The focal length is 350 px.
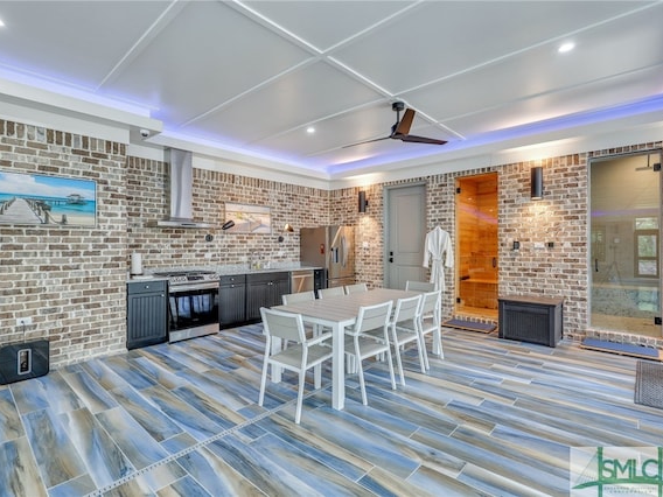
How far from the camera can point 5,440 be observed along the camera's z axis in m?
2.36

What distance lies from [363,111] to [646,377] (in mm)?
4103

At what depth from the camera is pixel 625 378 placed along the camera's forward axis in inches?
144

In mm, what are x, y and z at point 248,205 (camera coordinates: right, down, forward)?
(-1553, -788, 6496)

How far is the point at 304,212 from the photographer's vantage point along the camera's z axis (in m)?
7.55

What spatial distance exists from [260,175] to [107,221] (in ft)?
10.1

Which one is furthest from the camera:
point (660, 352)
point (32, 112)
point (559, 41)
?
point (660, 352)

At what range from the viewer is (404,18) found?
2610 millimetres

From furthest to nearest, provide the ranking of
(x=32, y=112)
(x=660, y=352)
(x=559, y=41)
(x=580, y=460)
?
(x=660, y=352) > (x=32, y=112) > (x=559, y=41) > (x=580, y=460)

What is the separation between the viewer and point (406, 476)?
212 centimetres

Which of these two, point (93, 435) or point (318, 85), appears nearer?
point (93, 435)

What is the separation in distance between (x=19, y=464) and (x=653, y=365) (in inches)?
227

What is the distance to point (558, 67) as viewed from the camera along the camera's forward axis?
134 inches

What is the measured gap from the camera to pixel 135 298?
14.5 ft

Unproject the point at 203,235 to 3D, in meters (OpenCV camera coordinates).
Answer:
(-2.14, -0.22, 5.84)

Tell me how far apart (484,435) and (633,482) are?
789 millimetres

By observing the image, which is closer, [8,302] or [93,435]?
[93,435]

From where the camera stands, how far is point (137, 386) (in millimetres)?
3281

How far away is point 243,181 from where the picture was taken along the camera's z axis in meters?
6.42

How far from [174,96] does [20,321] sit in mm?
2853

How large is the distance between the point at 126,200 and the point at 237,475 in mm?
3821

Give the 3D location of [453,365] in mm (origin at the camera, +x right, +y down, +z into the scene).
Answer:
(1341, 1297, 3988)

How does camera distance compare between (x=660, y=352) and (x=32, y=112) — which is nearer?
(x=32, y=112)
